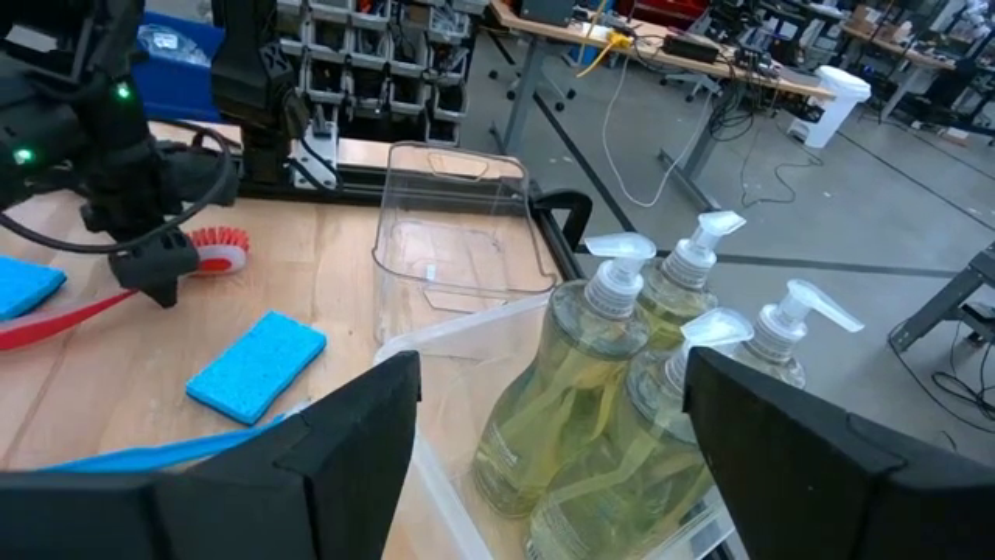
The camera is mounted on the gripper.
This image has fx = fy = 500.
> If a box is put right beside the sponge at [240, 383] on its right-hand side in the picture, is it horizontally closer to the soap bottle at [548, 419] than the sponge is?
Yes
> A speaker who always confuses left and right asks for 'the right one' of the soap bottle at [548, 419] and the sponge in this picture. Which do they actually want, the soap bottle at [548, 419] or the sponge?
The sponge
